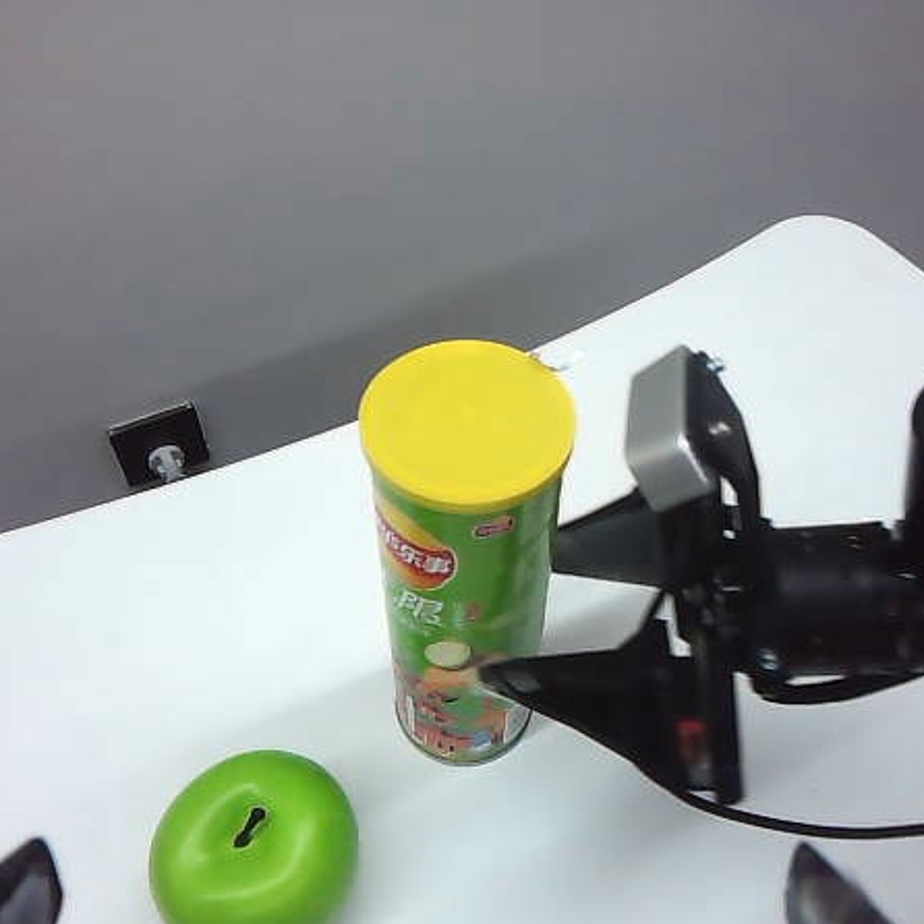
### To fix the centring error on the apple, should the camera be rotated left or right?
(A) left
(B) right
(A) left

### If the apple were pushed farther away from the gripper in the camera view, which side of the gripper would it end up on, right or left?
(A) left
(B) right
(A) left

